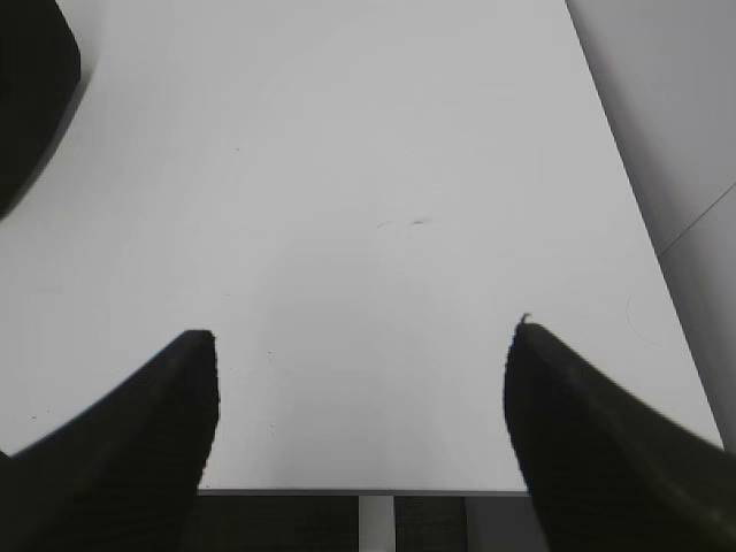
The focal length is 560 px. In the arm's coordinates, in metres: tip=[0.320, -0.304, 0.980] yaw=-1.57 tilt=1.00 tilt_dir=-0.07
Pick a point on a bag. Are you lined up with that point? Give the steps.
Bag: at (29, 93)
Where the gripper would land if lowered vertically: (315, 513)
Error right in the picture ≈ -0.180 m
Error up in the picture ≈ 0.221 m
Picture right, in the arm's axes = (cos(yaw), sin(yaw)) = (cos(-1.57), sin(-1.57)) = (0.001, -1.000)
Picture up, in the arm's axes = (-sin(yaw), cos(yaw)) = (1.000, 0.001)
Move = error right · picture right + error up · picture up = -0.180 · (0.001, -1.000) + 0.221 · (1.000, 0.001) = (0.221, 0.180) m
New position = tip + move = (0.320, -0.304) + (0.221, 0.180) = (0.541, -0.124) m
Distance to move = √(0.221² + 0.180²) = 0.285 m
Lined up (within 0.02 m)? 0.285 ≥ 0.02, so no
